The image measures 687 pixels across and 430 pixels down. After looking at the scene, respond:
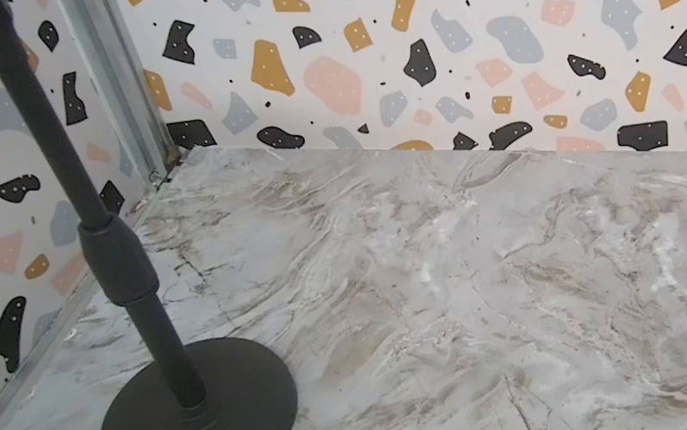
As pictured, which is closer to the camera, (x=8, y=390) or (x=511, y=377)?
(x=511, y=377)

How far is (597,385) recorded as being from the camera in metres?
0.361

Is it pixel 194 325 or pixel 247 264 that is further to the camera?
pixel 247 264

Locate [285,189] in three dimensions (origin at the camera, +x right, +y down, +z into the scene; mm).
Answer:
(-49, -21, 612)

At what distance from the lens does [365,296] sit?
47.4 centimetres

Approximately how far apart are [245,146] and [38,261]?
0.221m

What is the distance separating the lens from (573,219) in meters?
0.502

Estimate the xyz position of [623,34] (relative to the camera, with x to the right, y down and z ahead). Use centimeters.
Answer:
(27.5, -17.0, 53.9)

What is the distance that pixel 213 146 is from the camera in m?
0.696

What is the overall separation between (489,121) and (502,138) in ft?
0.078

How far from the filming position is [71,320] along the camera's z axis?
1.708 feet

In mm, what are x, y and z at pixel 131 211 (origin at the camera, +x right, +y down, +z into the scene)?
(-207, 2, 696)

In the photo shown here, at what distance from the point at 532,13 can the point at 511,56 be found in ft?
0.147

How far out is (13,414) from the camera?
463 millimetres

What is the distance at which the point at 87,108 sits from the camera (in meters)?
0.650

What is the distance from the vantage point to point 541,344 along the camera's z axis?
40.0cm

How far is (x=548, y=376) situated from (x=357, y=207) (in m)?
0.256

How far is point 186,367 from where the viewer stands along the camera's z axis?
379 mm

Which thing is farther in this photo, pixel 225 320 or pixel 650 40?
pixel 650 40

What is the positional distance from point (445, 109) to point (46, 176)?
0.363 meters

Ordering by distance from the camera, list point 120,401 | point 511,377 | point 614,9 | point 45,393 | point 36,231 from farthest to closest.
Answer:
point 36,231, point 614,9, point 45,393, point 120,401, point 511,377

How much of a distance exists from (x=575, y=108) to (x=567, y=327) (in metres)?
0.277

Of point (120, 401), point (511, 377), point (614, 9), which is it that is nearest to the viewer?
point (511, 377)
